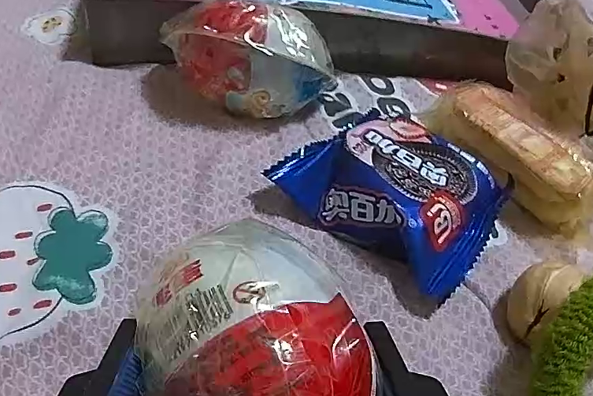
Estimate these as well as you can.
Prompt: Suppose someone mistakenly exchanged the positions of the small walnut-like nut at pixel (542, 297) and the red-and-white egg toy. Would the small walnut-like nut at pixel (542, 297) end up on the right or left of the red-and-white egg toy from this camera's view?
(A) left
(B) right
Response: A

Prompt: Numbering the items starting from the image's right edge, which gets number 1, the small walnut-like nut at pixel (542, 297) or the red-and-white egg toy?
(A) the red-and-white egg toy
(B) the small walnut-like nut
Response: B

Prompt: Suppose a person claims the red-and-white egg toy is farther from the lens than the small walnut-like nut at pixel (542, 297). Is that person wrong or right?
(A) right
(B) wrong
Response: B

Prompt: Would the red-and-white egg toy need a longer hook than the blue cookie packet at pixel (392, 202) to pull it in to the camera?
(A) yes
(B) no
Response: B

